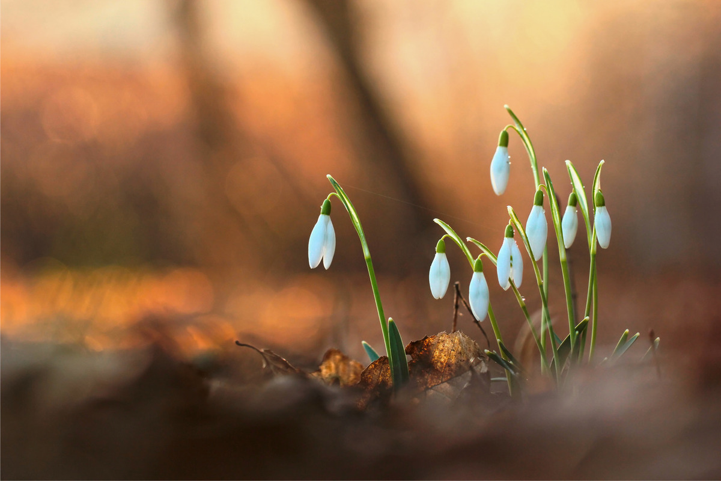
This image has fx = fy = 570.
Can you estimate how long the flower stem at x=368, y=265 is? No need to be exact.
11 cm
How far does the flower stem at x=368, y=265 lie from the point of view of this shot? No need to be exact.
31 cm
